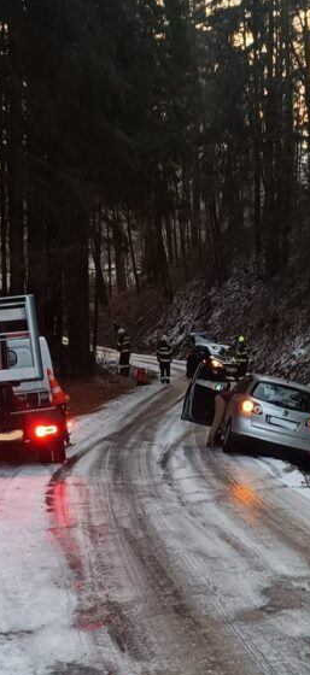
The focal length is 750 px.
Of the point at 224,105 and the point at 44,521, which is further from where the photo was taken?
the point at 224,105

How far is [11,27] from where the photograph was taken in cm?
2038

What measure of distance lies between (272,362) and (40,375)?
19808 mm

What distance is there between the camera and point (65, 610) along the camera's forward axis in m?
5.53

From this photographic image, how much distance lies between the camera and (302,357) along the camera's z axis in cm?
2840

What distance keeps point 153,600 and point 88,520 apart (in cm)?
270

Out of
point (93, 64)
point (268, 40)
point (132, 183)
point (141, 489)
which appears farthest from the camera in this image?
point (268, 40)

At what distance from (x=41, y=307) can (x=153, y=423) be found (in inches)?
420

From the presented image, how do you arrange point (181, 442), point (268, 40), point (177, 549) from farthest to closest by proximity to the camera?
1. point (268, 40)
2. point (181, 442)
3. point (177, 549)

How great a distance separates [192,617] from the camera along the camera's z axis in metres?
5.37

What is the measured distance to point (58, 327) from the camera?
94.1 ft

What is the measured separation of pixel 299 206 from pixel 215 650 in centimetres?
3318

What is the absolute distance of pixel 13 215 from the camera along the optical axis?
2292 centimetres

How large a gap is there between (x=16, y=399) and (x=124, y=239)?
14770mm

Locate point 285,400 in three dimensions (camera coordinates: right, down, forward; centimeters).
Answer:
(220, 109, 1255)

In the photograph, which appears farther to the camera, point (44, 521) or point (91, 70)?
point (91, 70)

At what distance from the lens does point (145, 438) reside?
48.9ft

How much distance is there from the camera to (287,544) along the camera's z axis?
7.37m

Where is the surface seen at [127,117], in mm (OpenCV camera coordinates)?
(-767, -6457, 24133)

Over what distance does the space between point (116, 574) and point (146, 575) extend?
0.86ft

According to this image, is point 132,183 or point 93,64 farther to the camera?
point 132,183

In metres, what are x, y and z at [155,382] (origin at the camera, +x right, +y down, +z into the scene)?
(0.02, 1.86, 29.61)

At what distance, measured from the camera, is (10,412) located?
1170 centimetres
